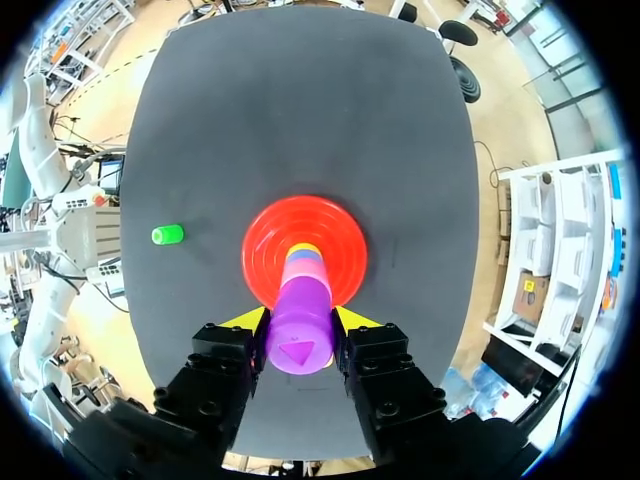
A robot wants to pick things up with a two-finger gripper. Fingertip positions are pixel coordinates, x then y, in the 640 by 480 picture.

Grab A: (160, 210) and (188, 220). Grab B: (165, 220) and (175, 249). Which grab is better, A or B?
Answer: B

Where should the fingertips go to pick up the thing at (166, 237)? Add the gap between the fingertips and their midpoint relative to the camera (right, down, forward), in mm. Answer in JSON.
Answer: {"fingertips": [[169, 219], [172, 250]], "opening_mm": 47, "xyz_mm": [-206, 1, 269]}

